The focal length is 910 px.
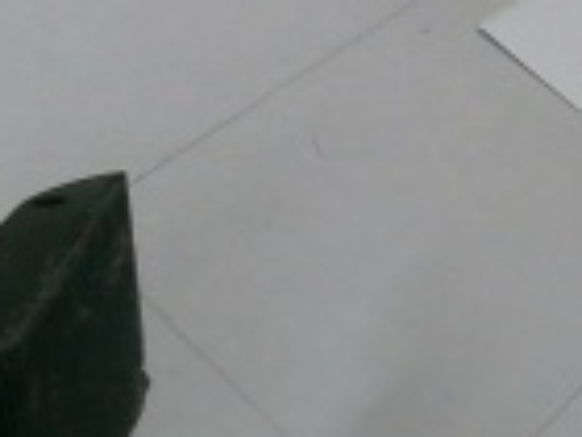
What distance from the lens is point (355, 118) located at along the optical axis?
199 millimetres

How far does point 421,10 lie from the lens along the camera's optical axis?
8.71 inches

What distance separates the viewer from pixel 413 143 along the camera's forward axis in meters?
0.20

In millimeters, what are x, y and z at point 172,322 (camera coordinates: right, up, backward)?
(-22, -19, -167)

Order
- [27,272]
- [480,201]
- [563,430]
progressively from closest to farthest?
[27,272]
[563,430]
[480,201]

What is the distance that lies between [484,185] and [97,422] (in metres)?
0.12

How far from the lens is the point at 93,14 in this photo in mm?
218

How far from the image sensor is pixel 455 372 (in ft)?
0.53

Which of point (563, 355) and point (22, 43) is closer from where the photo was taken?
point (563, 355)

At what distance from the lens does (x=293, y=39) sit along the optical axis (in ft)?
0.70

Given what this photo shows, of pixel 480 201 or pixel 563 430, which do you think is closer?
pixel 563 430

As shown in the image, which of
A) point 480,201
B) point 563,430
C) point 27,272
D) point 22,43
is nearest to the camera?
point 27,272

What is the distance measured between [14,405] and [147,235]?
104mm

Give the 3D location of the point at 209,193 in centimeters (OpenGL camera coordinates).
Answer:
(-1.6, 0.5, -18.5)

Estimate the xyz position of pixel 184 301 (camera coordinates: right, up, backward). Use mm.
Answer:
(-20, -16, -169)

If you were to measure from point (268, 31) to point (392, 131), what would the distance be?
0.134 feet

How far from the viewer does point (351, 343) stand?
0.538 ft

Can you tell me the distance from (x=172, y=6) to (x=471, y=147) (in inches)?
3.10

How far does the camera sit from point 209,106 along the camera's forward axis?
7.90 inches

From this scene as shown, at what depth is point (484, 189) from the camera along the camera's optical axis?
18.8 centimetres

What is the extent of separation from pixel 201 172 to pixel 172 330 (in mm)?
38

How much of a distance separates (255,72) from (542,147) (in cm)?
6.5
